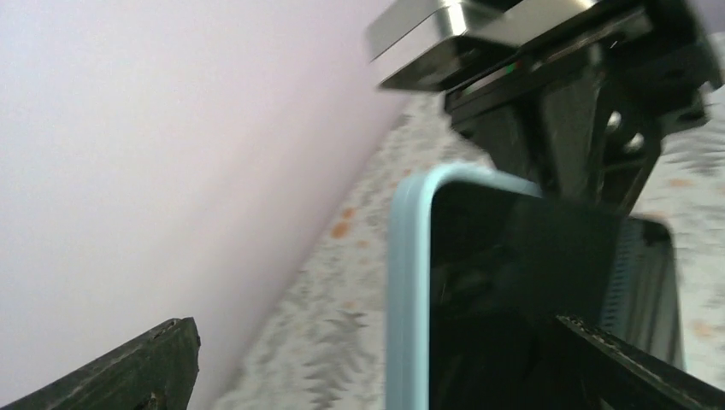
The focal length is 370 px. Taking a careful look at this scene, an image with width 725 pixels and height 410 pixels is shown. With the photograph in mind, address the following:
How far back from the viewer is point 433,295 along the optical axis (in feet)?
0.257

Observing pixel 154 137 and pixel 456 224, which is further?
pixel 154 137

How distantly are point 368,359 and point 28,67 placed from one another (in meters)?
0.524

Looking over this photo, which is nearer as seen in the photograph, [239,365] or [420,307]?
[420,307]

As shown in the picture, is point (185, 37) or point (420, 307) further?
point (185, 37)

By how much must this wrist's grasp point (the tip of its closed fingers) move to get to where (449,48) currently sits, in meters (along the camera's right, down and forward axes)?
(0.026, -0.085, 0.024)

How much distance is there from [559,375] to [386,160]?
699mm

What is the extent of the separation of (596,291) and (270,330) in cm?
58.9

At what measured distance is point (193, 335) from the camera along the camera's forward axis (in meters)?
0.095

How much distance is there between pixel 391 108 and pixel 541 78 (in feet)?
2.350

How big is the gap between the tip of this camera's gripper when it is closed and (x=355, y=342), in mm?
473

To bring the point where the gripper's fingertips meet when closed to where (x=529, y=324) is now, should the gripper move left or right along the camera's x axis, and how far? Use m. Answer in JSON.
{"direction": "right", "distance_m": 0.040}

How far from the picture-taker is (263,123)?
0.594m

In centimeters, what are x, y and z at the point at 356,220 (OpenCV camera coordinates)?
(-1.3, 3.2, 70.0)

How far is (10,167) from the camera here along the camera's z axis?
0.381 m

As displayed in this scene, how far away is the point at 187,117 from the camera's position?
1.646 ft

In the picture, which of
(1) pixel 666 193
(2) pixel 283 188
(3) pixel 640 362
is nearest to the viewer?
(3) pixel 640 362

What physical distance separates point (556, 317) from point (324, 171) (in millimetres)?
638

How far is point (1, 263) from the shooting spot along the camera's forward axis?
38.1cm

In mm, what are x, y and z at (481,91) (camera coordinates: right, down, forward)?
(53, -51, 166)

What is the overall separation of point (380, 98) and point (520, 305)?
2.483ft

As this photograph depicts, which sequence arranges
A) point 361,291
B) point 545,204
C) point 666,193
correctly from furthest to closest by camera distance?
point 361,291 → point 666,193 → point 545,204

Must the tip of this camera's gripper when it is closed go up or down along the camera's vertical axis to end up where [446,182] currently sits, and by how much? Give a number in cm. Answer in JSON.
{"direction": "up", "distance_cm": 3.9}

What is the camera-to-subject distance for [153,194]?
19.00 inches

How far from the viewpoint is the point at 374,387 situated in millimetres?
483

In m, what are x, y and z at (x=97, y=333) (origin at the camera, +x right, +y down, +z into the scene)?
(-0.332, 0.161, 0.456)

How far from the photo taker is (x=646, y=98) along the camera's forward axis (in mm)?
148
